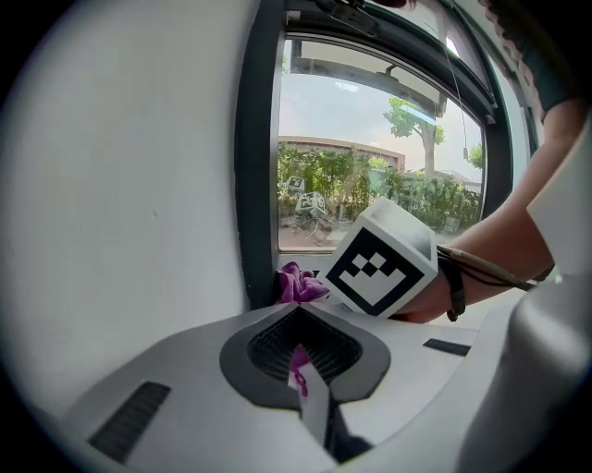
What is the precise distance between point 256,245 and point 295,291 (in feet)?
0.268

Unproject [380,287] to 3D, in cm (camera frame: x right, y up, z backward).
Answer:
(5.6, -3.5, -8.2)

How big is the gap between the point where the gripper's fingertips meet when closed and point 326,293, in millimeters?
76

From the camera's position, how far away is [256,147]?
5.54 inches

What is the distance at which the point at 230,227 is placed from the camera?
0.151 m

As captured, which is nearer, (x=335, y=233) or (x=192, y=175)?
(x=192, y=175)

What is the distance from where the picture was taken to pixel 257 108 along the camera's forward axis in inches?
4.94

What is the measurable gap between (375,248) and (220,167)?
0.488ft

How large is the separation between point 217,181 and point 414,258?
0.166m

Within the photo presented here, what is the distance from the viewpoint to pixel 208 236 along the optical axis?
4.18 inches

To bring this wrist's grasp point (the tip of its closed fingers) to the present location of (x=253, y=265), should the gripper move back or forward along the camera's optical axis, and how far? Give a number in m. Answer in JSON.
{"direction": "forward", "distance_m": 0.078}

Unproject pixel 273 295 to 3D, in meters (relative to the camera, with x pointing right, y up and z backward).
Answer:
(-0.038, -0.099, -0.216)

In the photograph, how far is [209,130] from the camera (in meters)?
0.089

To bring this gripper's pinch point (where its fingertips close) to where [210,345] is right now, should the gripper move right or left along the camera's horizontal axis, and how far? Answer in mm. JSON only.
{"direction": "left", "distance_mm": 49}

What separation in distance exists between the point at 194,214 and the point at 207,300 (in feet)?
0.230

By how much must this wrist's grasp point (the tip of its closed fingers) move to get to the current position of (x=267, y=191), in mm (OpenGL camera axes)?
(-42, 105, -48)

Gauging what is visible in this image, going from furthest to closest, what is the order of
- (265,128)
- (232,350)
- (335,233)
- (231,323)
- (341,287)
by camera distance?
(335,233) > (265,128) > (341,287) > (231,323) > (232,350)

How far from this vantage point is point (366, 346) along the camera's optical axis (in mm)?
49

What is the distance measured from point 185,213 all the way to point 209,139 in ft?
0.221

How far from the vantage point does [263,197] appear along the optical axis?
0.160 meters

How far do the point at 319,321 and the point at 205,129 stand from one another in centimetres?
16.3

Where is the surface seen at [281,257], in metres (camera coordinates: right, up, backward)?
(-0.034, -0.049, -0.303)

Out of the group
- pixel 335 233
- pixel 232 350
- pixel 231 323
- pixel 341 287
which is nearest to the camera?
pixel 232 350

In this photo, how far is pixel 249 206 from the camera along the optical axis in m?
0.162

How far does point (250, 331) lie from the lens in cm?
6.5

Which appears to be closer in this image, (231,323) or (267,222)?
(231,323)

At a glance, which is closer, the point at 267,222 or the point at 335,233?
the point at 267,222
